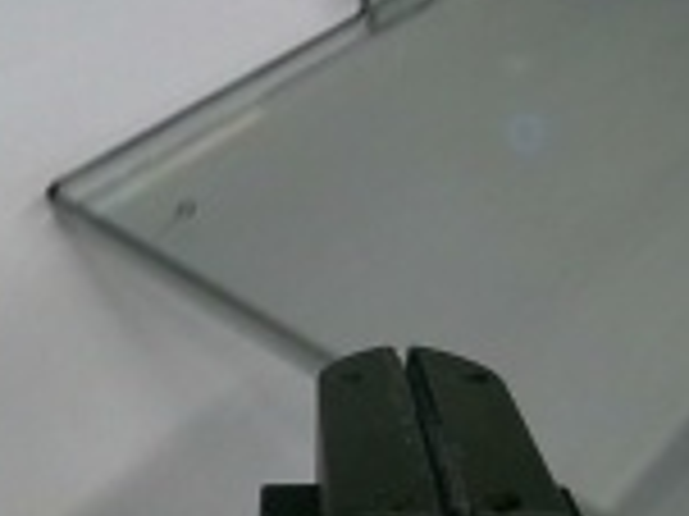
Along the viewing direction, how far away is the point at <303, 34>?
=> Depth: 0.205m.
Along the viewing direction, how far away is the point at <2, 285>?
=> Depth: 0.153m.
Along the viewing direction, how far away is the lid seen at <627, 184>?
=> Depth: 0.197m.
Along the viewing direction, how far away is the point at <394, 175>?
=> Depth: 0.186m.
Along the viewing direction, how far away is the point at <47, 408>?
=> Depth: 0.141m.
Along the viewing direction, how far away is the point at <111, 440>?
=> Depth: 0.140m.
